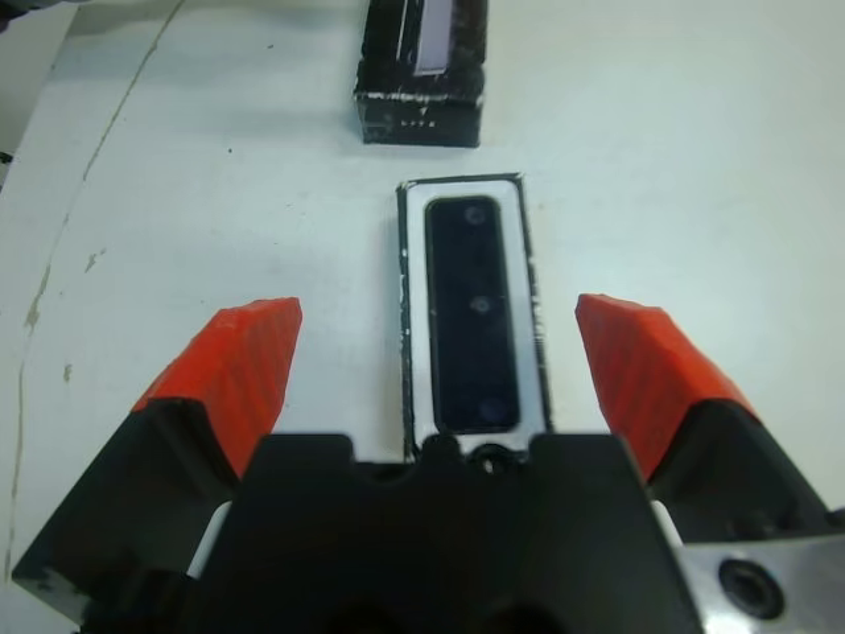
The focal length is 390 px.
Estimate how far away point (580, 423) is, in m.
0.144
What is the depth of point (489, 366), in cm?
13.2
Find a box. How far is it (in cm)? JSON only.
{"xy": [412, 324], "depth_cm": 13.6}
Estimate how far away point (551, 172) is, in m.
0.173
